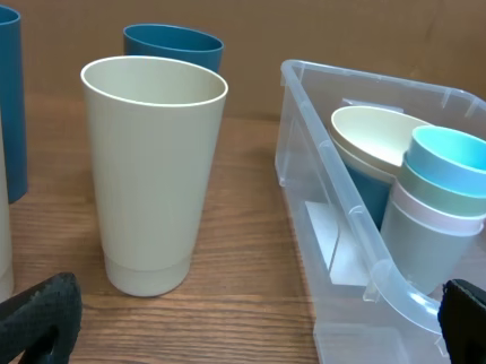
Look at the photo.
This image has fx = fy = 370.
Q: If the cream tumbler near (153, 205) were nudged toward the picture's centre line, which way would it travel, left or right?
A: right
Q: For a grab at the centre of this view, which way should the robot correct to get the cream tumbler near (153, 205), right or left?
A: left
